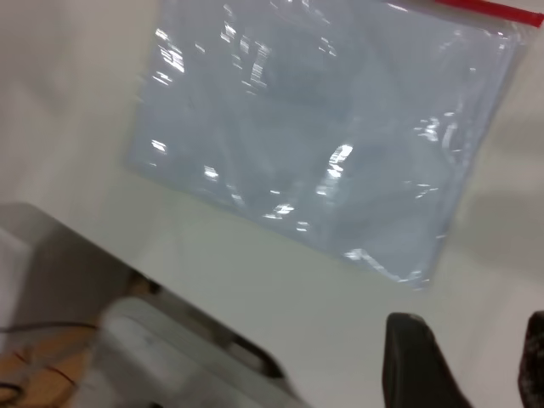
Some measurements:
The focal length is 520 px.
Question: Depth of point (450,361) from the viewer? Roughly is fine.
Answer: 44 cm or so.

Question: What's the depth of the point near (170,348) in this frame? Roughly is fine.
Answer: About 85 cm.

Question: Estimate the true distance between point (481,26) and the point near (170,348). Roughly is fine.
Answer: I'd say 67 cm.

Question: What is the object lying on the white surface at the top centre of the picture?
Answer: A clear plastic zip bag.

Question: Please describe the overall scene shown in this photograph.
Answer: A transparent plastic bag with a red strip along one edge lies on a pale tabletop. Two dark gripper fingers reach in from the lower right. Beyond the table edge at the lower left, there is a blurry pale grey object and some dark cables.

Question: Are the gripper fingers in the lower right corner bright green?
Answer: No, they are black.

Question: Based on this photo, what's the distance between point (338,203) and point (362,368)? Roughly is fine.
Answer: It comes to 15 cm.

